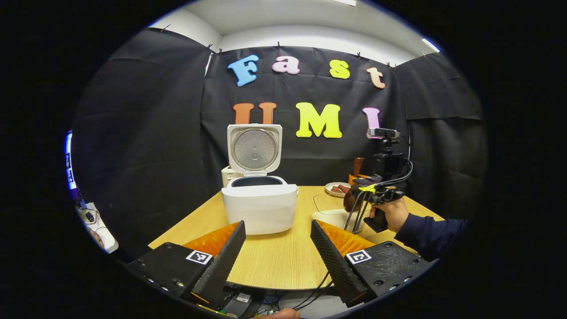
(1) Tell me: the wooden counter at column 274, row 257 or the surface at column 302, row 168, which is nearer the camera? Answer in a sentence.
Solution: Comparing how far the wooden counter at column 274, row 257 and the surface at column 302, row 168 are from the camera, the nearer is the wooden counter at column 274, row 257.
(2) What's the depth of the surface at column 327, row 92 in this frame (cm)? Answer in a sentence.
Solution: The surface at column 327, row 92 appears at a camera distance of 96.0 centimeters.
(3) depth from camera for the white rice cooker at column 259, row 208
I need it in cm. Answer in a sentence.
Solution: From the lens, the white rice cooker at column 259, row 208 is about 36.3 centimeters away.
(4) Could you figure out which of the surface at column 278, row 240 and the surface at column 299, row 176 is farther away? Answer in a sentence.
Solution: Of the two, the surface at column 278, row 240 and the surface at column 299, row 176, the farther is the surface at column 299, row 176.
